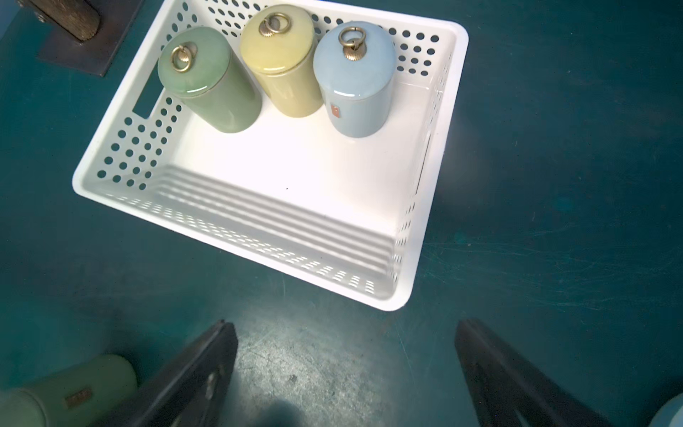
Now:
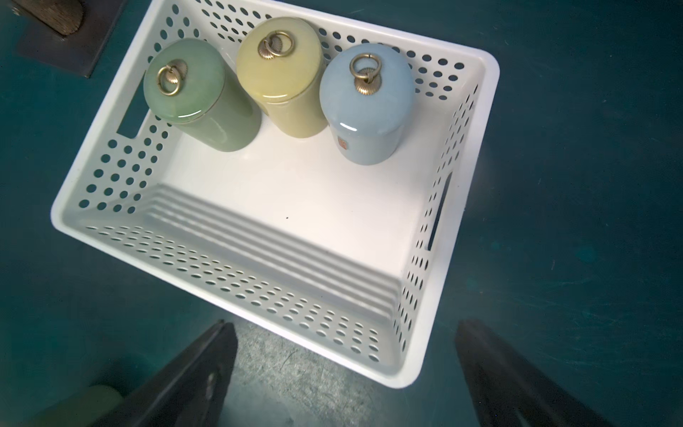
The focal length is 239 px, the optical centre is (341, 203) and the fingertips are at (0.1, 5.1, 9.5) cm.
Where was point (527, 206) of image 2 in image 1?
[505, 167]
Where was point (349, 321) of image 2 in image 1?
[346, 274]
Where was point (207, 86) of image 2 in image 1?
[214, 64]
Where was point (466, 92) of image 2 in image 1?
[442, 64]
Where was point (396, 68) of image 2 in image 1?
[378, 38]
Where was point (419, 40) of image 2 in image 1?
[399, 17]
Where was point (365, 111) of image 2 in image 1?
[353, 75]
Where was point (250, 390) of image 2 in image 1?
[255, 350]
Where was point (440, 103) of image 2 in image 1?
[422, 79]
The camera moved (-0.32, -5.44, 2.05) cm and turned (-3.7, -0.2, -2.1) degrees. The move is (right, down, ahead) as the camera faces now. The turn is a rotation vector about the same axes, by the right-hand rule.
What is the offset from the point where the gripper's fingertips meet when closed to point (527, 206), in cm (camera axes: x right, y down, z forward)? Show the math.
Match in image 1: (505, 167)
Lens distortion: small
Without the rotation = (505, 167) rotated by (3.7, 0.2, 2.1) degrees = (510, 157)
Shift in y = 157 - 206 = -49 px
Pixels from centre = 157 - 203 = -46 px
Depth = (focal length * move down - pixels from centre * move ahead) / shift = (239 * (-5.44) - (-46) * 2.05) / (-49) = (-1300.16 - (-94.3)) / (-49) = -1205.86 / (-49) = 24.6 cm
Right of the camera = (x - centre x) * depth / focal length = (527 - 341) * 24.6 / 239 = 19.1 cm
Down from the camera = (y - centre y) * depth / focal length = (206 - 203) * 24.6 / 239 = 0.3 cm
Offset = (right, down, depth) - fingertips = (19.1, 0.3, 24.6) - (0.1, 5.1, 9.5) = (19.0, -4.8, 15.1) cm
Would the fingertips close on that exact spot? no
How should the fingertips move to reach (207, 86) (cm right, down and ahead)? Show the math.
Match in image 1: (214, 64)
Lens distortion: small
Without the rotation = (214, 64) rotated by (3.7, 0.2, 2.1) degrees = (215, 38)
Shift in y = 38 - 86 = -48 px
Pixels from centre = 38 - 203 = -165 px
Depth = (focal length * move down - pixels from centre * move ahead) / shift = (239 * (-5.44) - (-165) * 2.05) / (-48) = (-1300.16 - (-338.25)) / (-48) = -961.91 / (-48) = 20.0 cm
Right of the camera ≈ -11.2 cm
Down from the camera ≈ -9.1 cm
Offset = (right, down, depth) - fingertips = (-11.2, -9.1, 20.0) - (0.1, 5.1, 9.5) = (-11.3, -14.2, 10.5) cm
Would the fingertips close on that exact spot? no
